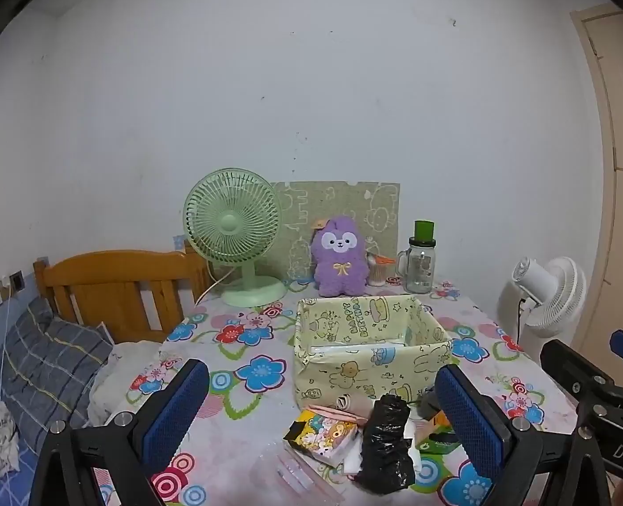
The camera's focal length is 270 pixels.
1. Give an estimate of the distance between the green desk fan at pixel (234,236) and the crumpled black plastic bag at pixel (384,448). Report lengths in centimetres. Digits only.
47.8
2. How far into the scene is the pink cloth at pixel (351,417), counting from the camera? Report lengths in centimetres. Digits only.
25.1
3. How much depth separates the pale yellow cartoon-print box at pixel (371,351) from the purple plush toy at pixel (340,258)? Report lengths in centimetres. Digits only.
39.8
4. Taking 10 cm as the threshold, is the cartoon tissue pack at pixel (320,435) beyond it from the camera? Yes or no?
Yes.
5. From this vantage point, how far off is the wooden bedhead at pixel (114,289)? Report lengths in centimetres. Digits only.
79.7
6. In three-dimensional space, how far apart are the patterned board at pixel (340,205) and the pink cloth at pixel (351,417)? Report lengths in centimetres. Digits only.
61.3
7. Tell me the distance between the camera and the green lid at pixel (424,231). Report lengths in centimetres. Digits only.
65.3
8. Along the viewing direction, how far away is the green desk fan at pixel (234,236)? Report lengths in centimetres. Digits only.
55.9
